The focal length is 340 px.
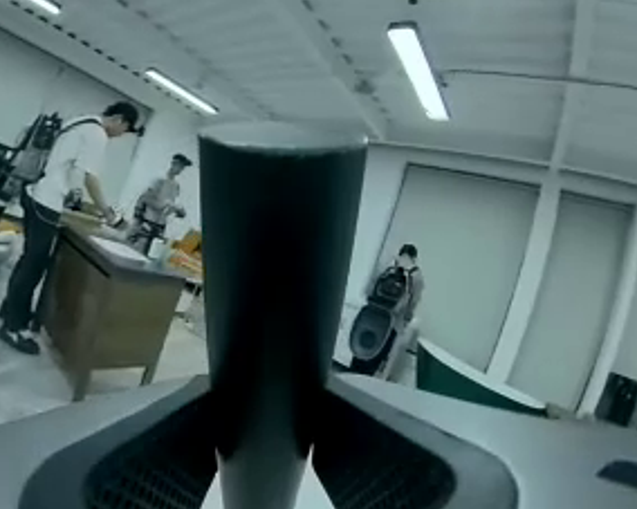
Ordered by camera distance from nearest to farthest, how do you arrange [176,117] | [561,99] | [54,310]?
[54,310] < [561,99] < [176,117]

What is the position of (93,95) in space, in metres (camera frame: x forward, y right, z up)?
(4.065, -3.373, 2.383)

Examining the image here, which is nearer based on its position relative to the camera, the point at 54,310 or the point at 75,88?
the point at 54,310

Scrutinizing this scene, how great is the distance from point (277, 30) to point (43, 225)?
8.323 feet

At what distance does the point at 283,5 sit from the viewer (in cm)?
206.0

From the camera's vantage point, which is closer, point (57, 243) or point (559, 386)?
point (57, 243)

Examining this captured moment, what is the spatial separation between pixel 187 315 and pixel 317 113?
3.099 metres

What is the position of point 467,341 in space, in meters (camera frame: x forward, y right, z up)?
(3.571, 1.593, -0.943)

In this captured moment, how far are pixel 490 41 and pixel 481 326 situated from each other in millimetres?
2708

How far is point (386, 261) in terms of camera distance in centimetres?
406.9

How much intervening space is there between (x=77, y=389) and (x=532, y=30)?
3.406 m

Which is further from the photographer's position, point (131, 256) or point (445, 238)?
point (445, 238)

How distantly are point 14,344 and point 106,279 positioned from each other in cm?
84.3

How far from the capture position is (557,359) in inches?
123.94

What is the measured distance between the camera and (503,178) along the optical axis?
3572 mm

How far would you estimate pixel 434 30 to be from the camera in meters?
2.163

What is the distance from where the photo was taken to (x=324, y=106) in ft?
13.507

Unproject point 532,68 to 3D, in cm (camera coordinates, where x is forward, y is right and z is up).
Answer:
(221.0, 168.7, 135.1)

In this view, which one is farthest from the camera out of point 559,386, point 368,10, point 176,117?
point 176,117

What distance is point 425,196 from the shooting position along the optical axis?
4.004 metres

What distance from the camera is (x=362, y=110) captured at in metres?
3.396

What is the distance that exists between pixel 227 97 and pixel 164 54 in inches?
42.23

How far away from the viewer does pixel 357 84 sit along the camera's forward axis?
10.230ft
